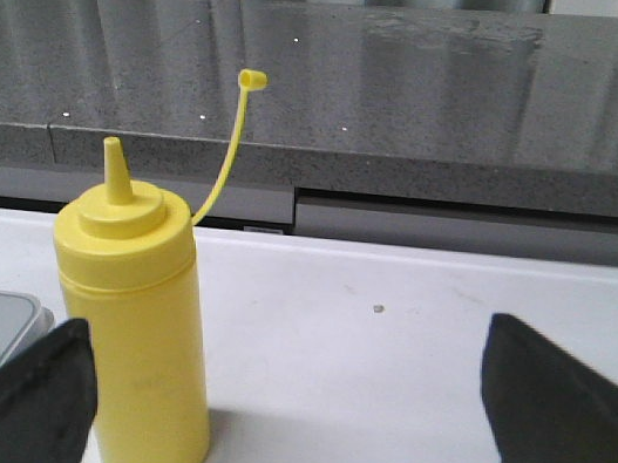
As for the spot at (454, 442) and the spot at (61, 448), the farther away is the spot at (454, 442).
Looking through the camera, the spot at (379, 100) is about 59.9 centimetres away.
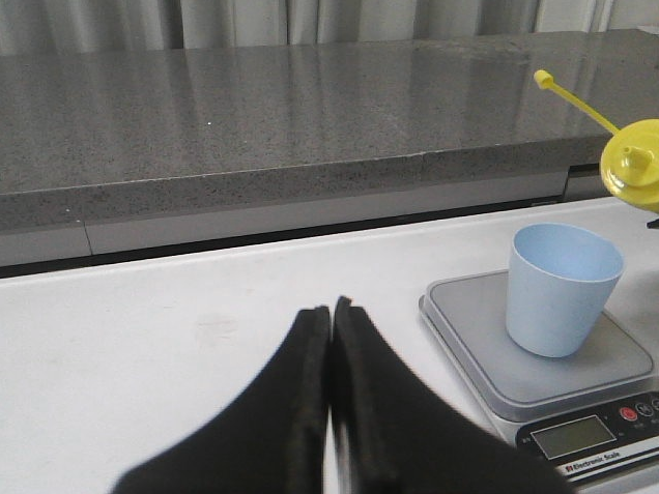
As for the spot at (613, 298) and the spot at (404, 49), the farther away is the spot at (404, 49).
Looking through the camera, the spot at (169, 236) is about 56.1 centimetres away.
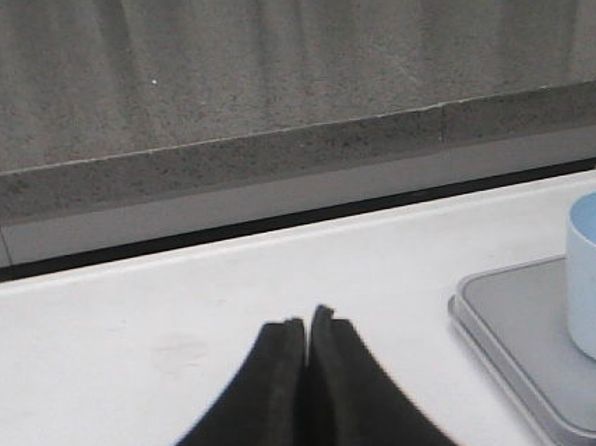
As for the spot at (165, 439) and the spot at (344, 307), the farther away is the spot at (344, 307).
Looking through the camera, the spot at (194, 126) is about 57.2 centimetres away.
